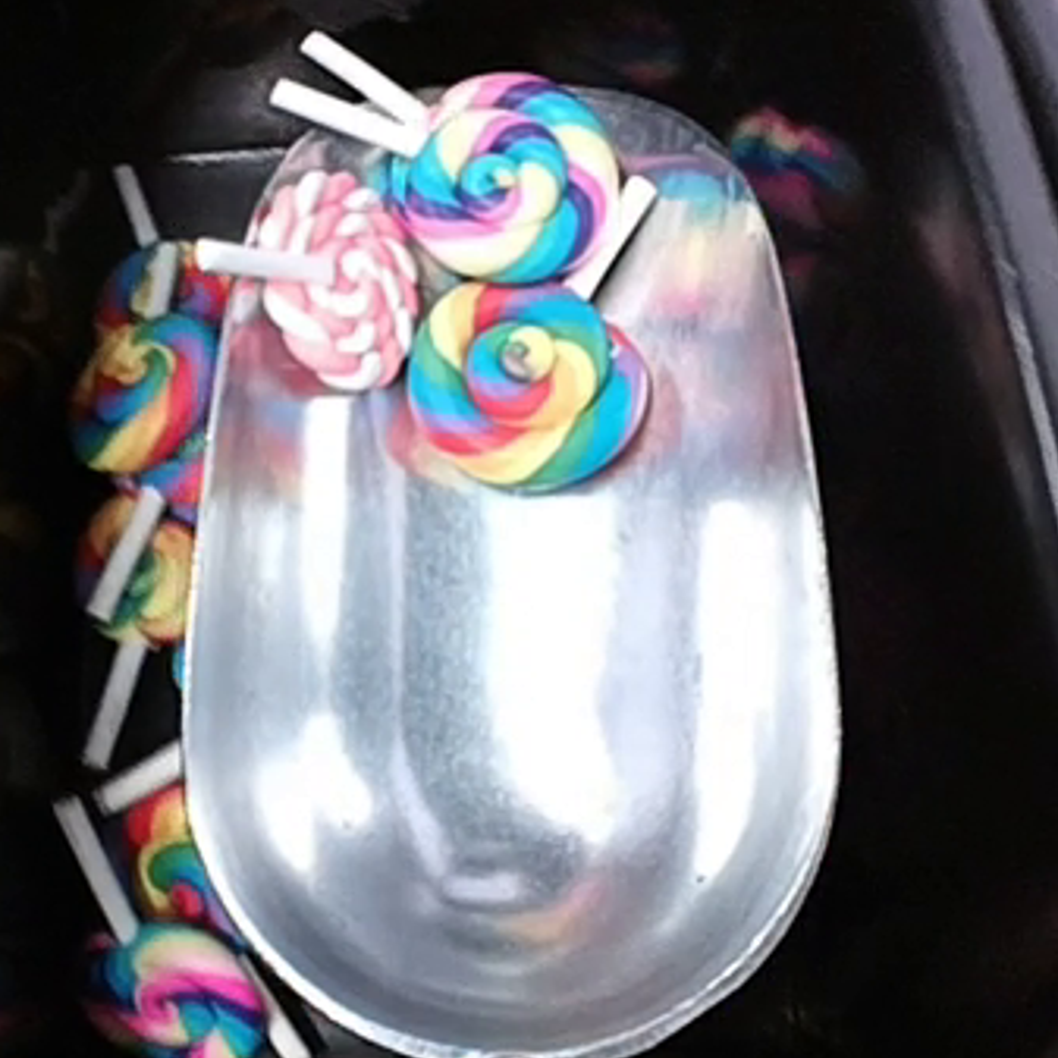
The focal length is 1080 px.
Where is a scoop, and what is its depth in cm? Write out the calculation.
Pixel: (513, 736)
Endpoints: (188, 750), (837, 681)
Size in pixels = √((837 − 188)² + (750 − 681)²) = 653 px
Real size ≈ 6.1 cm
Distance = focal length × real size ÷ size in pixels = 1080 × 6.1 ÷ 653 = 10.1 cm
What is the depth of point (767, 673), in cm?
10.1
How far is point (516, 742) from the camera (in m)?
0.104
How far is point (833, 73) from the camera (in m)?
0.111
